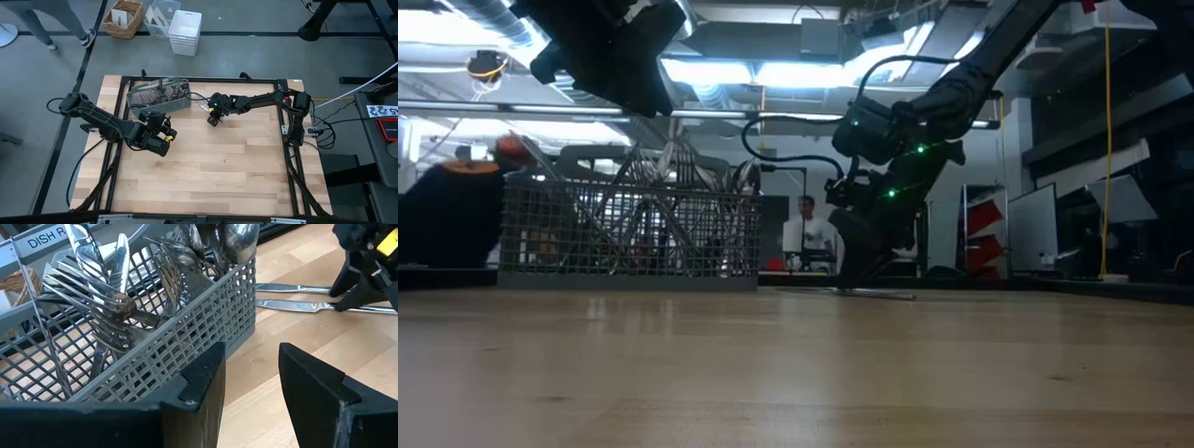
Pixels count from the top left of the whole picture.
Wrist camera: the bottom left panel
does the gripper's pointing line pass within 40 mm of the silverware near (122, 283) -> no
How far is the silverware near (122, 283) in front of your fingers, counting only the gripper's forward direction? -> Looks like 11 cm.
